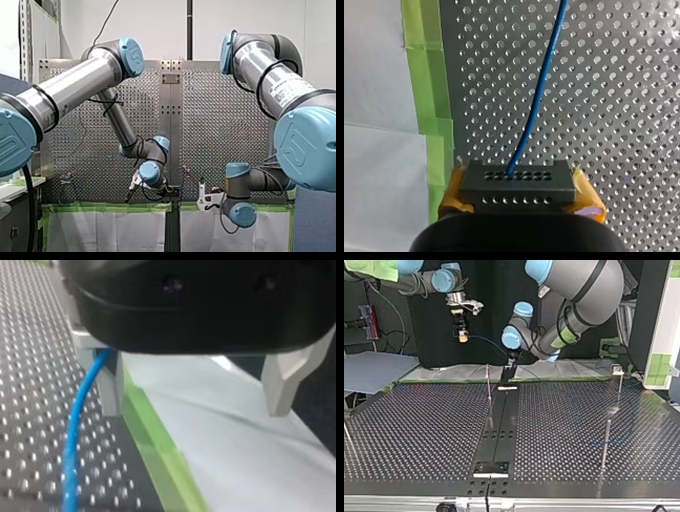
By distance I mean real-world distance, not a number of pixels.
Now find how far pixel (219, 413) is from pixel (224, 422).

0.9 inches

Does the camera see pixel (219, 413) at a greater distance than pixel (97, 417)? Return a boolean.

true

Is pixel (289, 414) at a shallower depth than pixel (99, 508)? Return a boolean.

false

Distance, pixel (111, 489) to pixel (265, 465)?

9.4 inches

Please identify which of pixel (111, 489) and pixel (224, 422) is nearest the camera.

pixel (111, 489)

Pixel (289, 414) from pixel (99, 508), distance?

19.7 inches

